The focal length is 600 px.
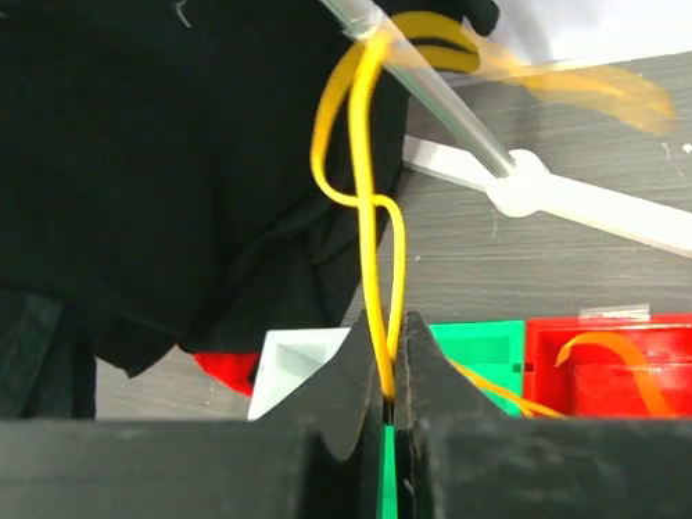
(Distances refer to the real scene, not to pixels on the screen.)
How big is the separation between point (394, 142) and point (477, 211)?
10.5 cm

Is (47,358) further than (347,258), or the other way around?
(347,258)

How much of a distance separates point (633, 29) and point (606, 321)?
0.319m

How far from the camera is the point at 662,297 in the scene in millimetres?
441

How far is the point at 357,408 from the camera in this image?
0.085 meters

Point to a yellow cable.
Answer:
(369,186)

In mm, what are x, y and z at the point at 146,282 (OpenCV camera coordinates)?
(-154, 18, 483)

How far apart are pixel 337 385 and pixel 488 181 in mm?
482

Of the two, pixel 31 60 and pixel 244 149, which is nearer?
pixel 31 60

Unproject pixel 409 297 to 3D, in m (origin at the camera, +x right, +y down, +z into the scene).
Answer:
(0.063, 0.037, 0.575)

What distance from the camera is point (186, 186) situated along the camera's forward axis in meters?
0.480

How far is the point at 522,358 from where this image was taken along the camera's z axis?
405mm

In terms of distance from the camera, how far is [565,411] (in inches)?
16.49

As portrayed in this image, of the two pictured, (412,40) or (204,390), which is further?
(204,390)

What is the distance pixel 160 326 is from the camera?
530mm

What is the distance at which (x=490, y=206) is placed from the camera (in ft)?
1.853

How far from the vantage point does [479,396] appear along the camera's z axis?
0.089m

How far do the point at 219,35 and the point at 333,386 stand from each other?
37.2cm
